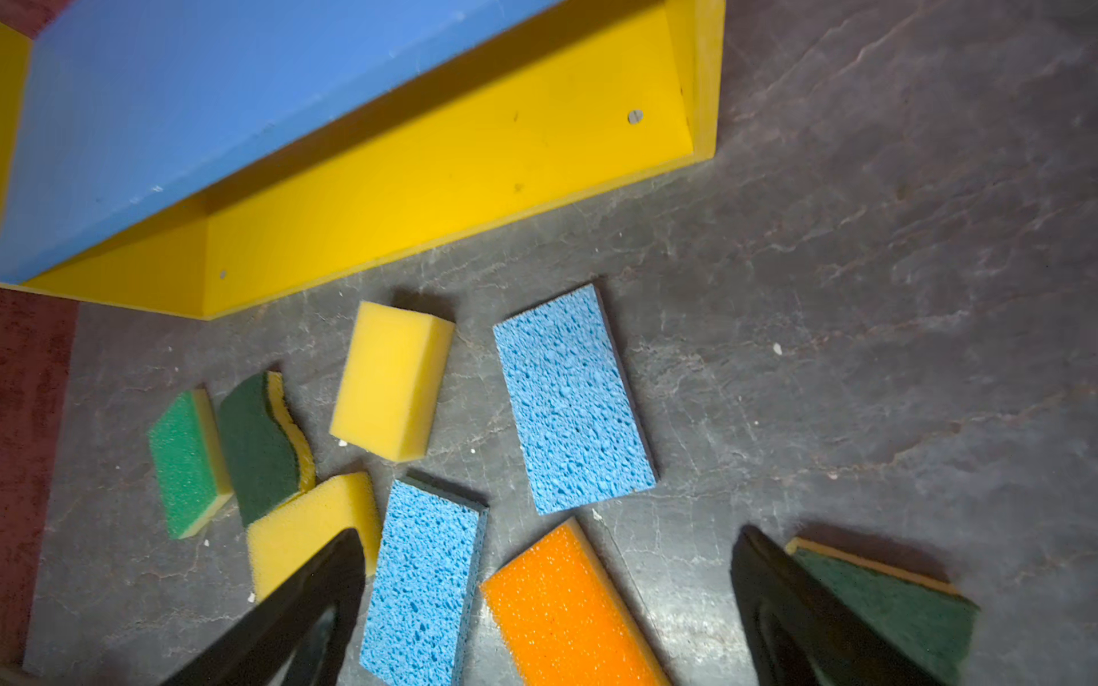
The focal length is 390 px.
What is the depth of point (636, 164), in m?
0.249
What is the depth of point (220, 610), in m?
0.349
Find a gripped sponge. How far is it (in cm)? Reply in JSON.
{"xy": [185, 446], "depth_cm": 36.9}
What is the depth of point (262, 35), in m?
0.190
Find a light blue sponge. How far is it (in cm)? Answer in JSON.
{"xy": [581, 439], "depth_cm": 23.6}
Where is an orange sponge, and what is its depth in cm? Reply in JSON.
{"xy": [569, 632], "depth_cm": 21.6}
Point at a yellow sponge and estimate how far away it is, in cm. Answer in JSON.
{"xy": [383, 418], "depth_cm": 27.4}
